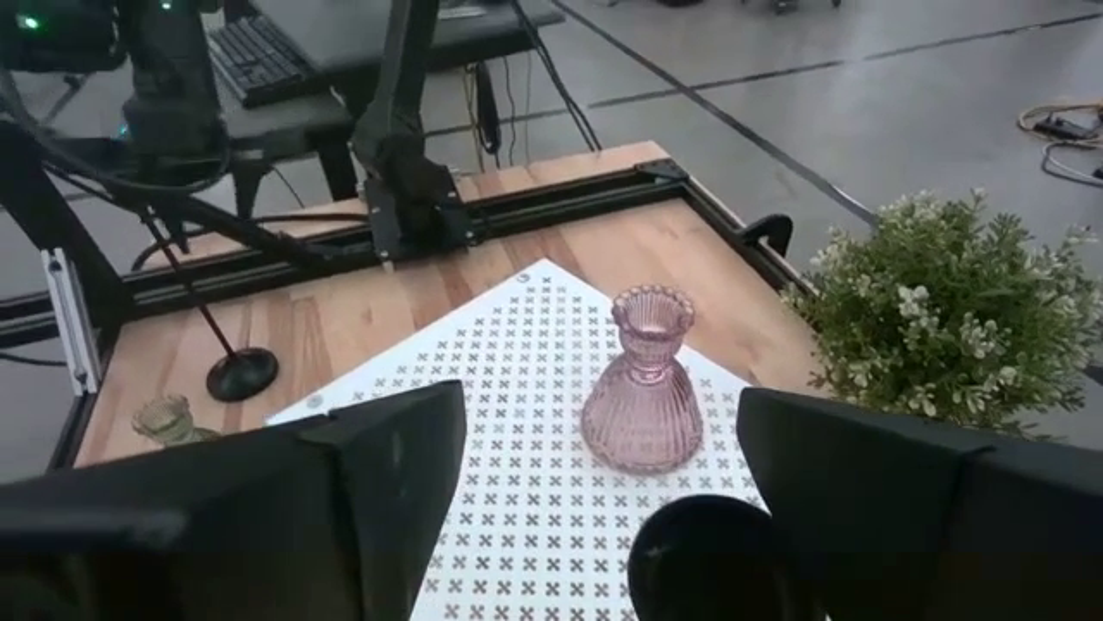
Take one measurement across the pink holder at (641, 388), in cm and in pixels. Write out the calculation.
Actual size ≈ 9.8 cm
Edges: (641, 287), (641, 473)
Size in pixels = 473 - 287 = 186 px
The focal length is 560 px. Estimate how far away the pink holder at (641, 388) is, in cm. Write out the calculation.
Distance from the camera = focal length × actual size / size in pixels = 560 × 9.8 / 186 = 29.5 cm
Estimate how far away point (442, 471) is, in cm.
9.3
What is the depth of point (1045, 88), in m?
3.364
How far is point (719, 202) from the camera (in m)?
0.765
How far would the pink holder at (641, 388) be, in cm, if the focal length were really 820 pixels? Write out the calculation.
Distance from the camera = focal length × actual size / size in pixels = 820 × 9.8 / 186 = 43.2 cm
